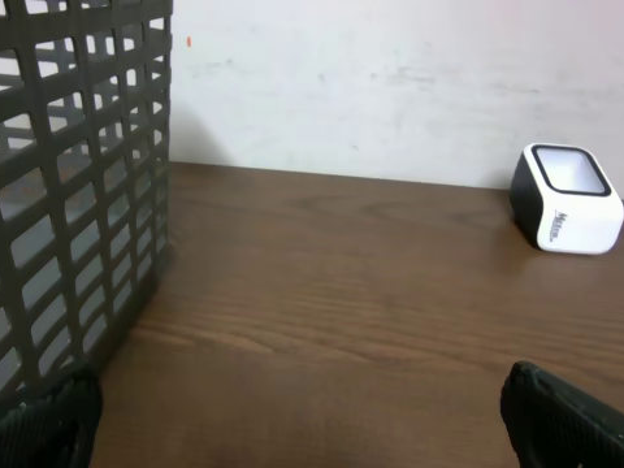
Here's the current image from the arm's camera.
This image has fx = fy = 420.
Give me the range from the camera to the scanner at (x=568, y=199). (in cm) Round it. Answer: 44 centimeters
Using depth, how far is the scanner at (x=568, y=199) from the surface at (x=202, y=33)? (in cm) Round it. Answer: 46 centimeters
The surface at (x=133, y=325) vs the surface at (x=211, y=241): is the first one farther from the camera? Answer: no
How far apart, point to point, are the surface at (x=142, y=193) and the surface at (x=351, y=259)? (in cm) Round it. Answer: 22 centimeters
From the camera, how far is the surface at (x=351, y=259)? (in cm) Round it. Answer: 44 centimeters
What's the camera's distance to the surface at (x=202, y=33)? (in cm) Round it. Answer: 52 centimeters
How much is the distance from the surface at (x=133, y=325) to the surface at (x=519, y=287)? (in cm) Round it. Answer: 36 centimeters
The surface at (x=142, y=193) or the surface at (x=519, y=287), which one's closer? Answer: the surface at (x=142, y=193)
